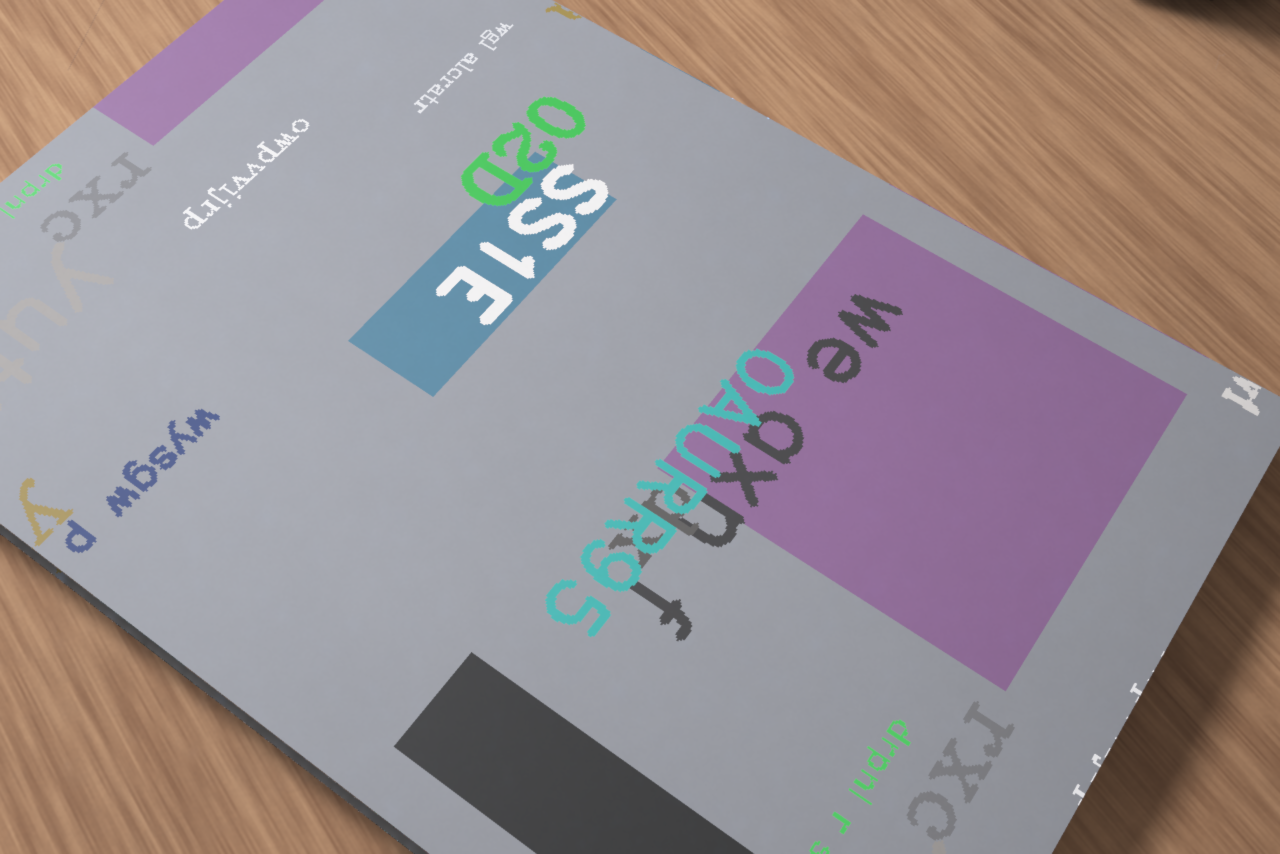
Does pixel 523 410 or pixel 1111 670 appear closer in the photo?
pixel 1111 670

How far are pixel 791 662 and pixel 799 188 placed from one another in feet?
0.319

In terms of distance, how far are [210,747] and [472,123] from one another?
12.9 centimetres

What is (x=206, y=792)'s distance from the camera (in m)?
0.228

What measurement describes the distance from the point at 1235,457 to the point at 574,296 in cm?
12.1

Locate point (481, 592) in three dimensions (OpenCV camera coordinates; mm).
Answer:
(-26, 27, 234)

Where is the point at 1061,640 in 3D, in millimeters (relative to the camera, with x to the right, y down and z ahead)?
(68, 35, 232)

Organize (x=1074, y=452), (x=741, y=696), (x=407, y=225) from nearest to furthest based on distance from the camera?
(x=741, y=696) → (x=1074, y=452) → (x=407, y=225)

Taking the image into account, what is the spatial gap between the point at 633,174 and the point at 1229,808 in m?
0.154

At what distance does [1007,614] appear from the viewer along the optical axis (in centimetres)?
23.4

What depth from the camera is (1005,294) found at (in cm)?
26.6

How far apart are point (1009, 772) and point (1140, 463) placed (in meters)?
0.062

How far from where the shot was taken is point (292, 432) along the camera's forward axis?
24.8 centimetres

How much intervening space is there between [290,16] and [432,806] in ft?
0.553

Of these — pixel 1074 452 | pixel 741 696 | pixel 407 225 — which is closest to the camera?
pixel 741 696

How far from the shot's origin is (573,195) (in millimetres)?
275

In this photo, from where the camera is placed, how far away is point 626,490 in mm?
244

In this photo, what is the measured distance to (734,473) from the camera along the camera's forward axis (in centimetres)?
24.6

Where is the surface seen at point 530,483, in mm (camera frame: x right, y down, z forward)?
(-19, 10, 244)

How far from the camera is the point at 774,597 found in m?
0.235

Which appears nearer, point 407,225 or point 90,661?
point 90,661

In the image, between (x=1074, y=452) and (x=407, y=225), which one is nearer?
(x=1074, y=452)

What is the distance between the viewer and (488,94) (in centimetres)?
28.7
